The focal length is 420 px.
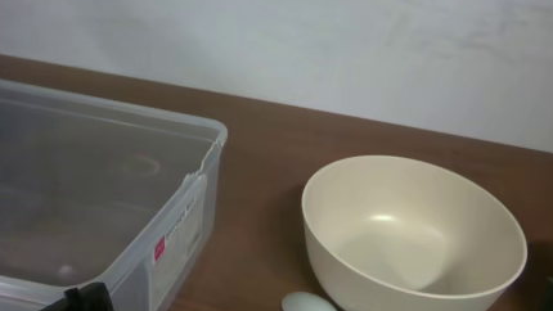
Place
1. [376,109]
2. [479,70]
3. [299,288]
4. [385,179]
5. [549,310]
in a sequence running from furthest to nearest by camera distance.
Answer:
[376,109] → [479,70] → [385,179] → [299,288] → [549,310]

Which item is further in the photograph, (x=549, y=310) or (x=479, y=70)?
(x=479, y=70)

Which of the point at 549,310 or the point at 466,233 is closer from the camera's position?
the point at 549,310

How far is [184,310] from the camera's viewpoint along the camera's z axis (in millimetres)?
299

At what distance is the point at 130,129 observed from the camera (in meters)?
0.354

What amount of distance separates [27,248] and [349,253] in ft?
0.839

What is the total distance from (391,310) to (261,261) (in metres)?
0.126

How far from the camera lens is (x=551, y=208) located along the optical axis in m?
0.456

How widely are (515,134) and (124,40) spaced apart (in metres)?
0.607

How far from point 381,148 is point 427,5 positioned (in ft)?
0.652

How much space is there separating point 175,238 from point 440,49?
17.90 inches

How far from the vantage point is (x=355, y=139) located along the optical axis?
563 millimetres

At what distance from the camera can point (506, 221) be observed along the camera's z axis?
315 mm

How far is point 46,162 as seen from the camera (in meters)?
0.395

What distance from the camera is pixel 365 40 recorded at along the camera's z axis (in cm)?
57.4

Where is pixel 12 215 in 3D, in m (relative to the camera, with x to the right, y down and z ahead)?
(-0.222, 0.051, 0.373)

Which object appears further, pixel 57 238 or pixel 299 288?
pixel 57 238

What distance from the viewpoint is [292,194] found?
0.436 meters

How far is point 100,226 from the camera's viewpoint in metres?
0.368

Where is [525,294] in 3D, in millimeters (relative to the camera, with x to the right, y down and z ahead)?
(210, 118, 332)

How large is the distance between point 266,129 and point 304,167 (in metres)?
0.105

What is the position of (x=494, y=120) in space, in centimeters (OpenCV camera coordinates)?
(32.0, -5.2, 58.3)

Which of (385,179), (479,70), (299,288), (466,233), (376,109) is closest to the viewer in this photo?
(299,288)
